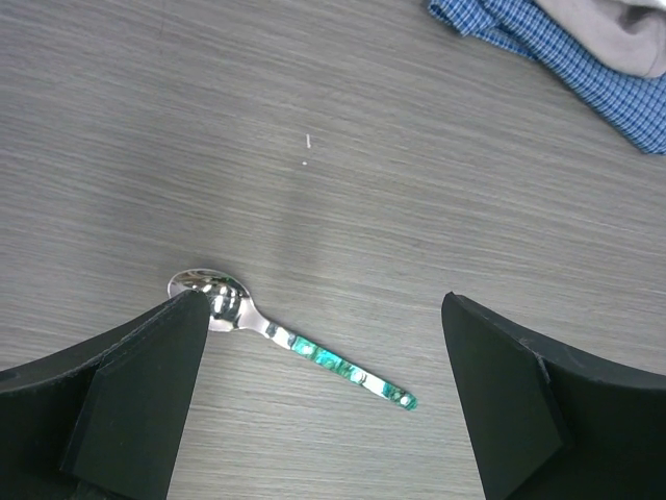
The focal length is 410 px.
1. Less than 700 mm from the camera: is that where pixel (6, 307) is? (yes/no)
Yes.
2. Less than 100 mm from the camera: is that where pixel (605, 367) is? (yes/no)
Yes.
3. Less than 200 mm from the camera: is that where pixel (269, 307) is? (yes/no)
No.
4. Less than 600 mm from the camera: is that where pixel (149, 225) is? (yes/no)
Yes.
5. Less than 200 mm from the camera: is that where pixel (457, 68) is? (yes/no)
No.
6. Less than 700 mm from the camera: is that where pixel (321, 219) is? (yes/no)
Yes.
